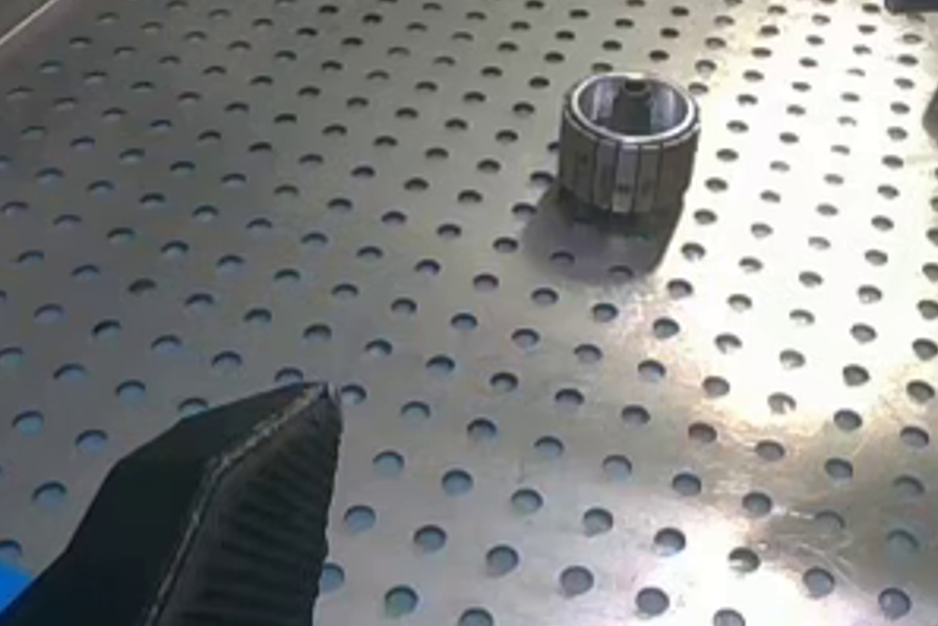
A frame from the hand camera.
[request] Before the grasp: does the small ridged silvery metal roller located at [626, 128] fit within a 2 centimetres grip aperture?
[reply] No.
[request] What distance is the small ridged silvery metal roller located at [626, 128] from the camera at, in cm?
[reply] 32.2 centimetres.
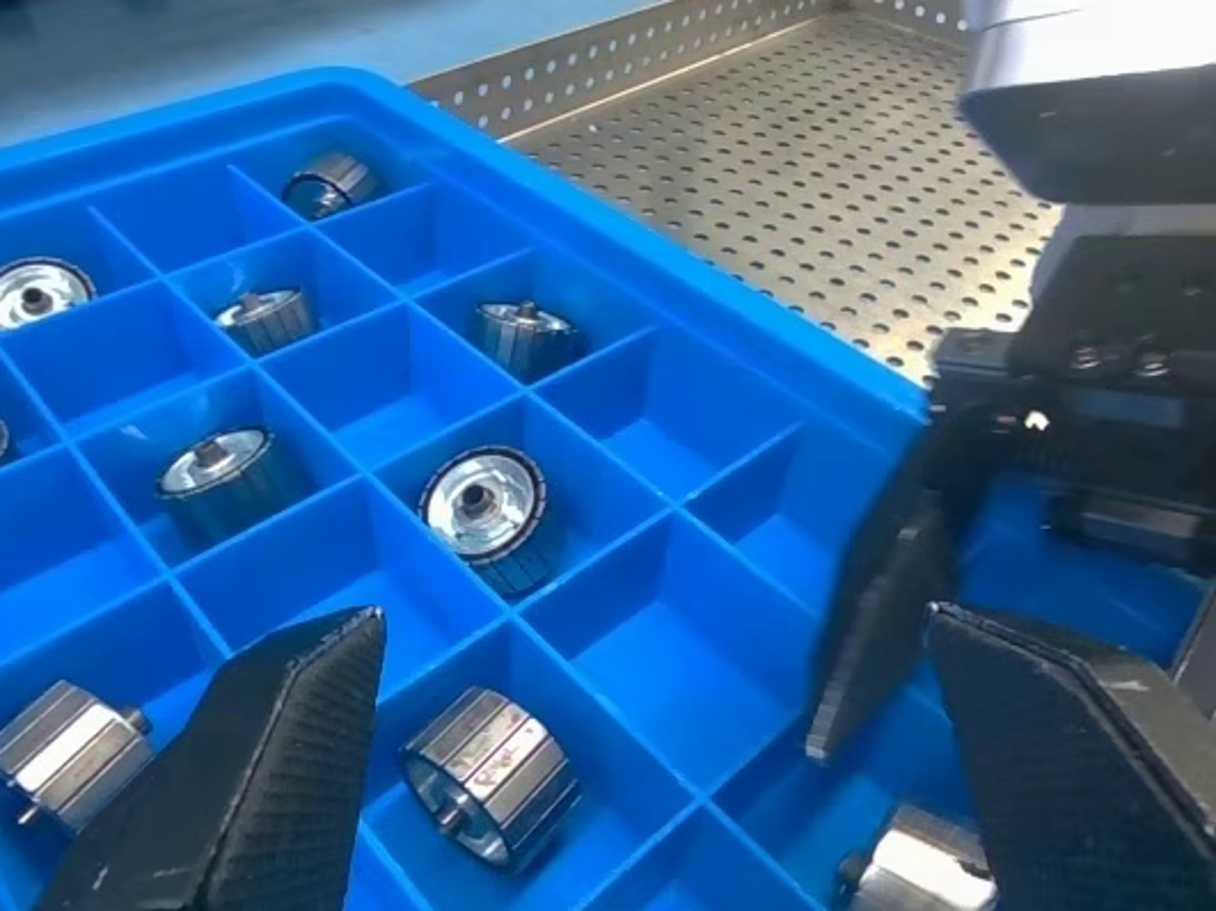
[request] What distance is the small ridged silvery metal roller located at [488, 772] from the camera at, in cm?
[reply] 18.5 centimetres.
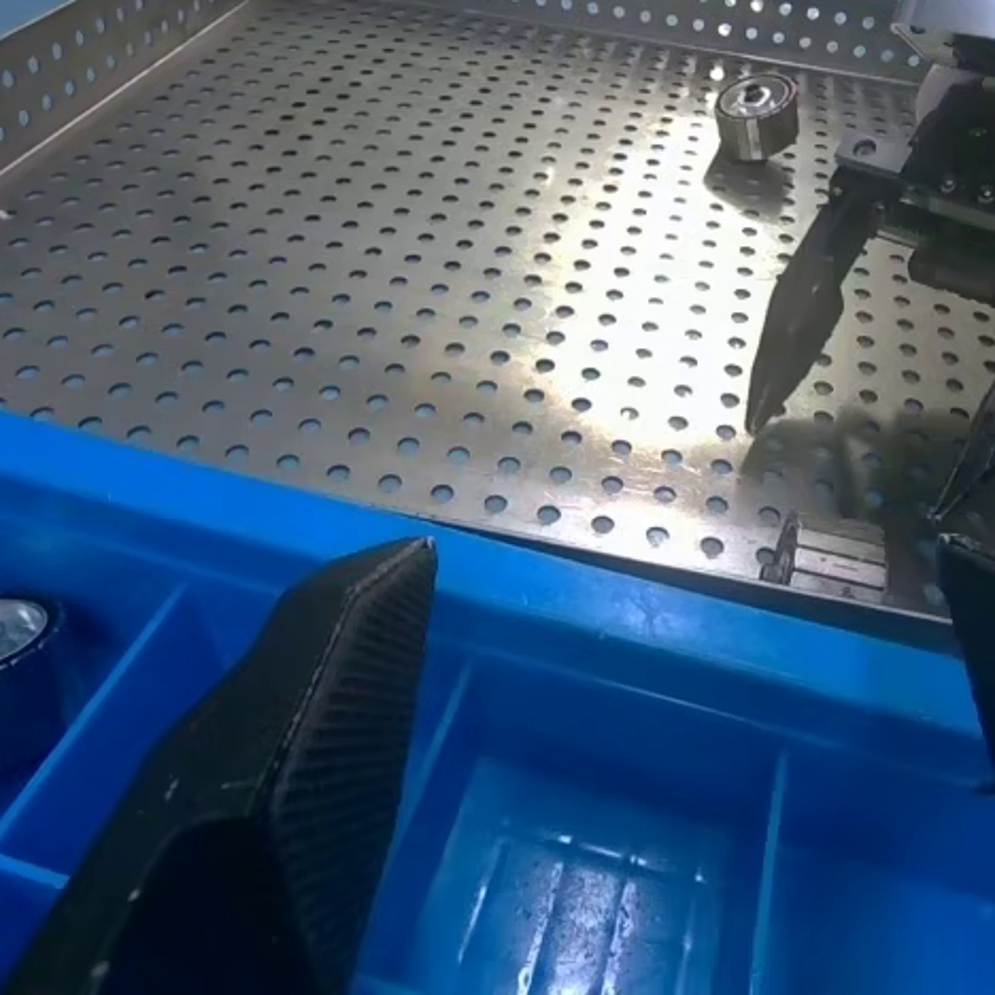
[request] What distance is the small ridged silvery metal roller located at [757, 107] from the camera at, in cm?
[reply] 37.8 centimetres.
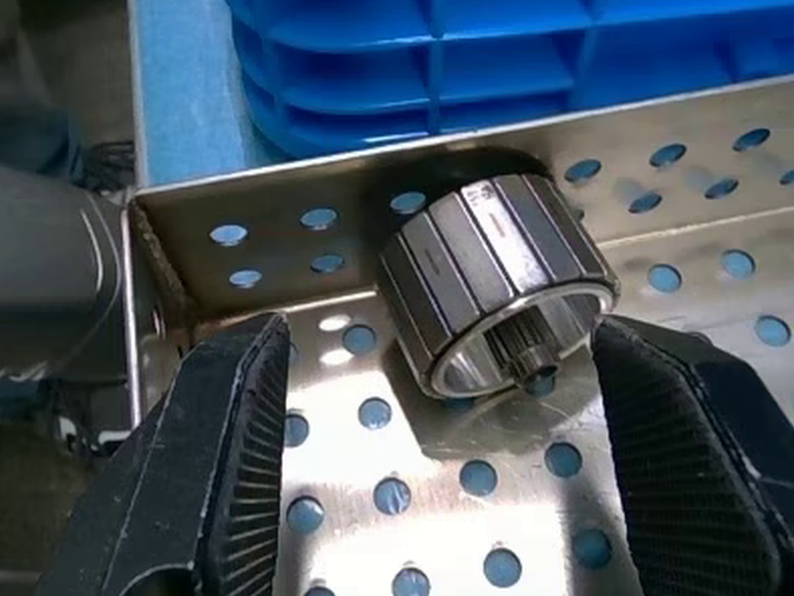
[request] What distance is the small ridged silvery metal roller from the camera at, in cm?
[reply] 11.3 centimetres.
